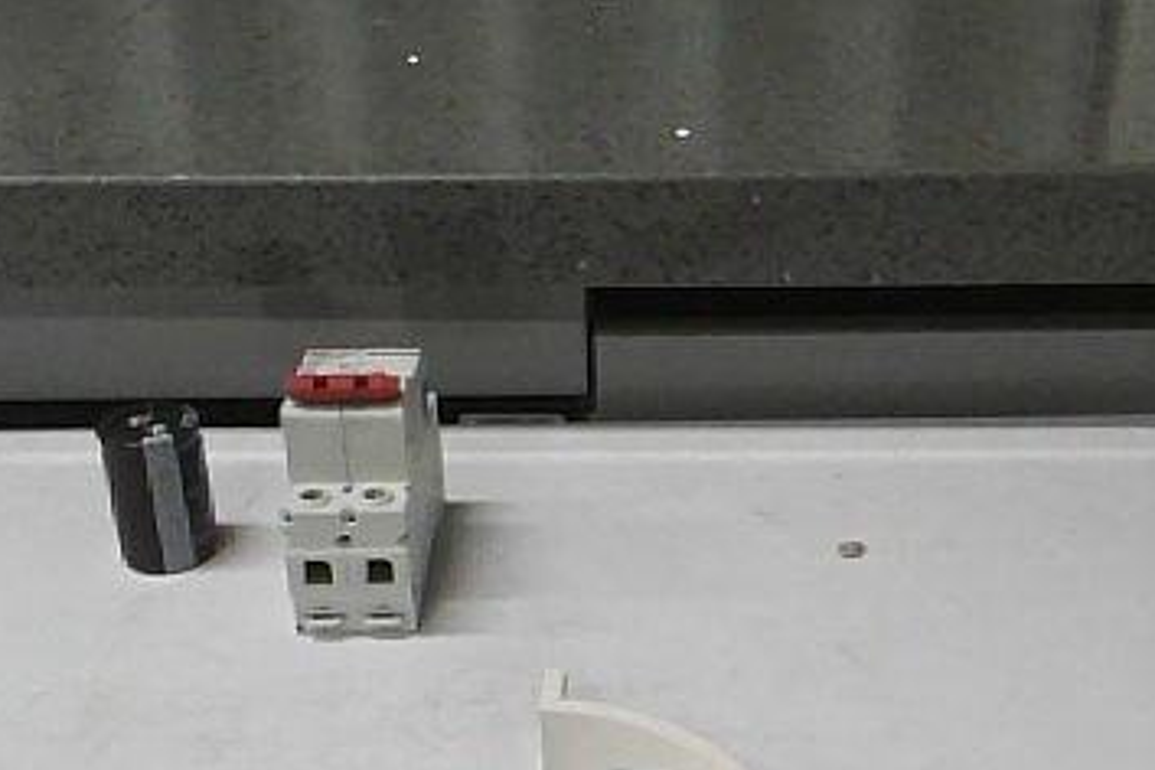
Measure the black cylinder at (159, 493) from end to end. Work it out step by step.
Real size ≈ 5.2 cm
Opposite edges: (145, 406), (173, 574)
Size in pixels = √((173 - 145)² + (574 - 406)²) = 170 px
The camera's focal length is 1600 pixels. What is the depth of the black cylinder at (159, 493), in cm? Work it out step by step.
Distance = focal length × real size / size in pixels = 1600 × 5.2 / 170 = 48.9 cm
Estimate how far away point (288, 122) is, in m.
0.593
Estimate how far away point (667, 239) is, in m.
0.536
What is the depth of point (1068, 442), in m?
0.559
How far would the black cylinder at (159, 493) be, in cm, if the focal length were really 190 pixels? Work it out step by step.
Distance = focal length × real size / size in pixels = 190 × 5.2 / 170 = 5.8 cm
